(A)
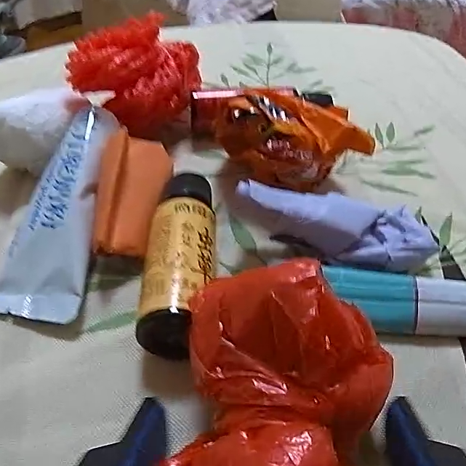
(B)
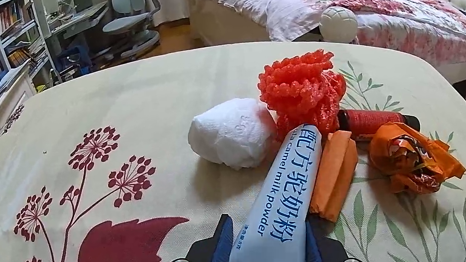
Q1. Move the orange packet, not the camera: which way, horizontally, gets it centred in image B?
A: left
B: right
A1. A

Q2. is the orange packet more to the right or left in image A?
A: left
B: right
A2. A

